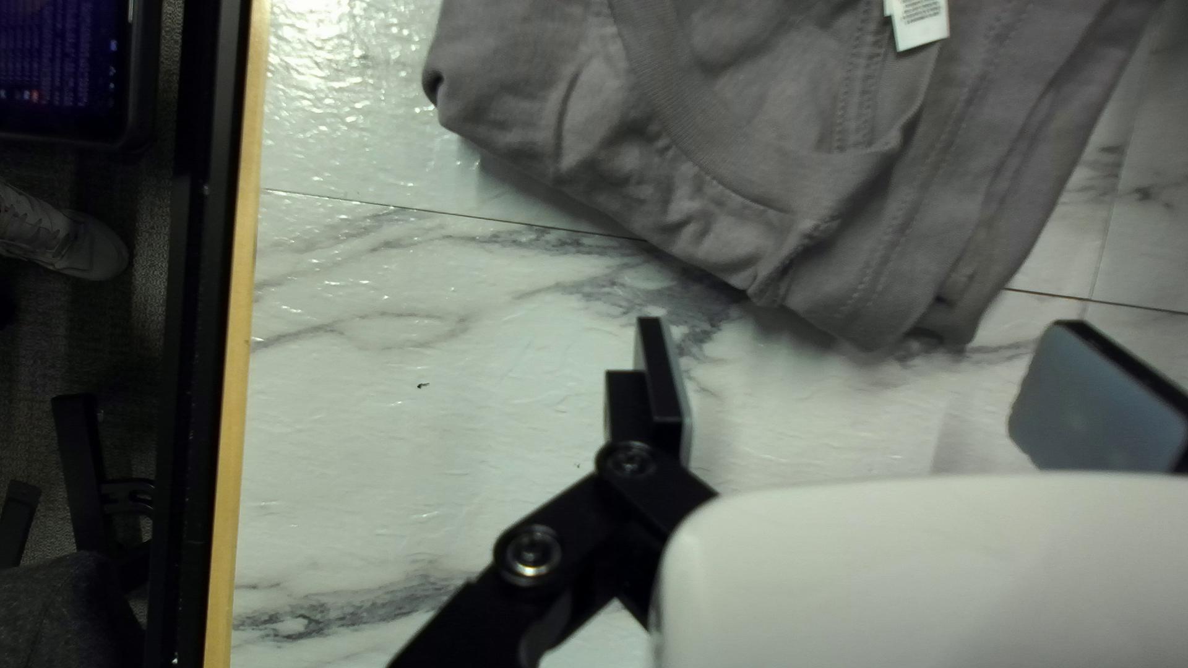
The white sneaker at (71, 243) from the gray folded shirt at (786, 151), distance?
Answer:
1202 mm
